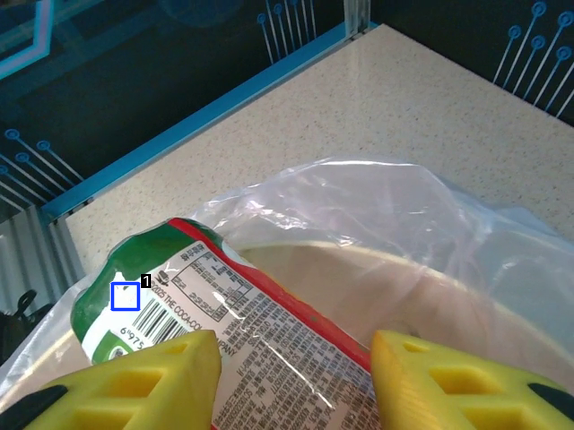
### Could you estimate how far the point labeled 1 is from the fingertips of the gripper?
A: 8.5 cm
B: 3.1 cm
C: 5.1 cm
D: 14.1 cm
C

